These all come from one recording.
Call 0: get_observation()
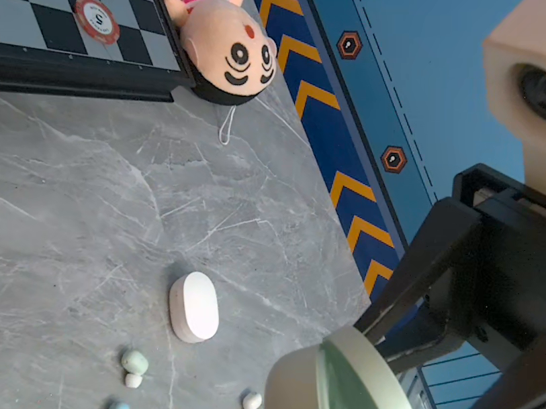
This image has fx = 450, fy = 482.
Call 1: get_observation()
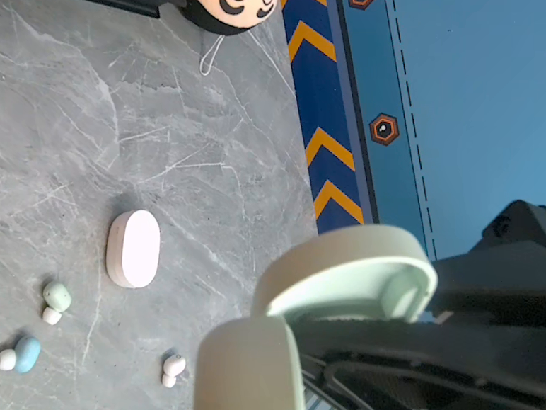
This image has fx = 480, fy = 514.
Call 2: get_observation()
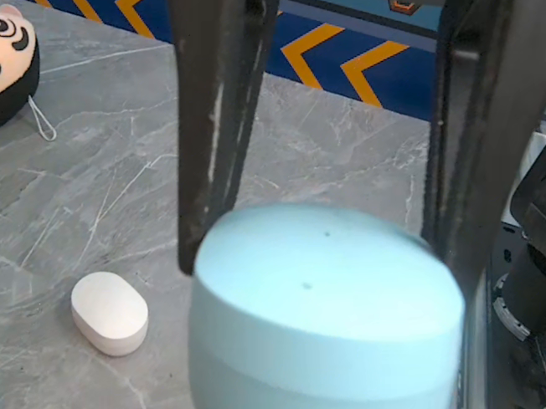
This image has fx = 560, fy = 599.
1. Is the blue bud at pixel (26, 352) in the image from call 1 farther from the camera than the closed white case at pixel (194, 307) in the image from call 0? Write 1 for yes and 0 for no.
0
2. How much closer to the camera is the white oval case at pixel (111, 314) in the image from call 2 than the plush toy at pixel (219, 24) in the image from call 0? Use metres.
0.108 m
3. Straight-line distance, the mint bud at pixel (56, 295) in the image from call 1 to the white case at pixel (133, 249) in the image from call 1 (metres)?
0.069 m
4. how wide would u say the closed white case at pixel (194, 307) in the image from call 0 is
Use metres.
0.043 m
